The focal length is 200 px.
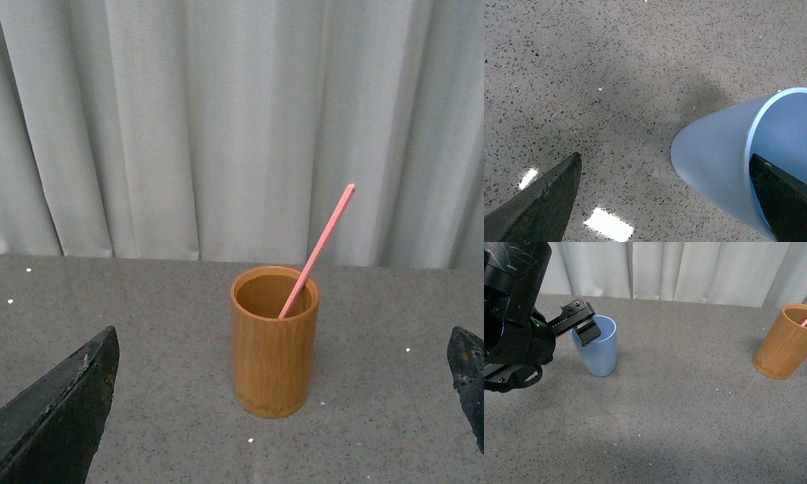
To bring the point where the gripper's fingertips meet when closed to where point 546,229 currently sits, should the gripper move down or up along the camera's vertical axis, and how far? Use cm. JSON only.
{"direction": "down", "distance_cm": 1.7}

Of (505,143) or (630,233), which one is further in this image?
(630,233)

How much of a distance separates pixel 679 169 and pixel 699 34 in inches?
5.60

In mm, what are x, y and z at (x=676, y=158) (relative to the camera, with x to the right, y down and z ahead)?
(26, 29, 167)

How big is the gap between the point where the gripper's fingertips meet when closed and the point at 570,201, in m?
0.046

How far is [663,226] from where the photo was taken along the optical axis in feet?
0.592

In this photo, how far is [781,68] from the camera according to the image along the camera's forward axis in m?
0.247

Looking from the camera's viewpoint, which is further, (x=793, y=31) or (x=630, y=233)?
(x=793, y=31)

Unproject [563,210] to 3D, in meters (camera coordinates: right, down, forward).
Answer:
(-0.034, 0.036, 0.083)

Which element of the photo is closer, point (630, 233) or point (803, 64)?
point (630, 233)

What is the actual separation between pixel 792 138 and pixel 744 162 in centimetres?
7.7

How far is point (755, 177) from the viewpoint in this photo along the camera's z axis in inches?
3.80

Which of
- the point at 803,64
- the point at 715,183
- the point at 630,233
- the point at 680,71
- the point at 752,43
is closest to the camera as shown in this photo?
the point at 715,183

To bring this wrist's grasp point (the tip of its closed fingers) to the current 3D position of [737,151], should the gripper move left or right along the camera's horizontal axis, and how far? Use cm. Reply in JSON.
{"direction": "right", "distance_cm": 3.2}

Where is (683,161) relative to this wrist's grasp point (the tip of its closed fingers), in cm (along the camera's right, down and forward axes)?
(2.0, 0.7, 4.8)

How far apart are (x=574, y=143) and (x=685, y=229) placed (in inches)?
5.06

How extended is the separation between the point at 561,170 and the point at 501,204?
0.319 feet

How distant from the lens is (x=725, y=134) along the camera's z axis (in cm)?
10.3

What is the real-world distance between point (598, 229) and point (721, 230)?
0.123m

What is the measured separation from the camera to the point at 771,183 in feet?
0.277

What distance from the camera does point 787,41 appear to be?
0.837 ft

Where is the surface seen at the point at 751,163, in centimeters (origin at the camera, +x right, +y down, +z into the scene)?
(5.3, 2.0, 10.0)

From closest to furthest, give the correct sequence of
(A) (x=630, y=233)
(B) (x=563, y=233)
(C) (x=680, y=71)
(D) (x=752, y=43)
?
(B) (x=563, y=233) → (A) (x=630, y=233) → (C) (x=680, y=71) → (D) (x=752, y=43)

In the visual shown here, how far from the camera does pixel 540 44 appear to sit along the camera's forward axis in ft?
0.525

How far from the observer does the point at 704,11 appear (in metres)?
0.217

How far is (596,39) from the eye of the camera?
0.175m

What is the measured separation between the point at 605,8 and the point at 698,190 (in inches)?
6.80
